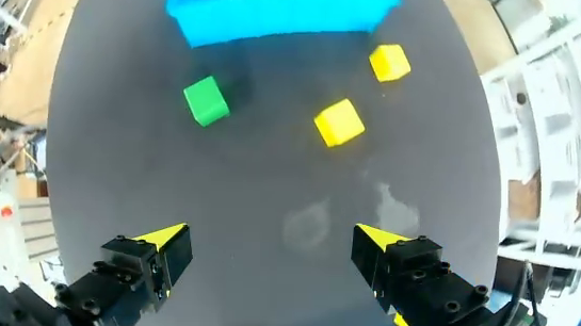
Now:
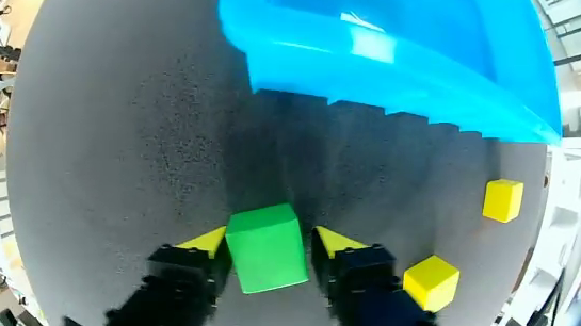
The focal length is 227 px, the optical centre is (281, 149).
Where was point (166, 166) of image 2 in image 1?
[160, 91]
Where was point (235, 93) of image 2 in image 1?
[187, 53]
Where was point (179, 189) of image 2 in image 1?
[167, 98]
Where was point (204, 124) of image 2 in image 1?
[175, 68]
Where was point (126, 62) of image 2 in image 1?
[135, 58]
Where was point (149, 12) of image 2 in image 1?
[142, 35]
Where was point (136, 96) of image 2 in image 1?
[143, 69]
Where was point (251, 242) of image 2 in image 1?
[196, 93]
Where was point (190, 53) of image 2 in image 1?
[165, 45]
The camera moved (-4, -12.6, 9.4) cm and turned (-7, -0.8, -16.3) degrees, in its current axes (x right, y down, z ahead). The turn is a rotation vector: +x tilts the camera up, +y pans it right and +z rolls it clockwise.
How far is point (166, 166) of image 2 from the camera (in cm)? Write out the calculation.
In image 1: (160, 91)
Lens distortion: too large to triangulate
Depth ≈ 10.3 cm
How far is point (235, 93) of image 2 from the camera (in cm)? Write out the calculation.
In image 1: (187, 53)
Lens distortion: too large to triangulate
Depth ≈ 10.5 cm
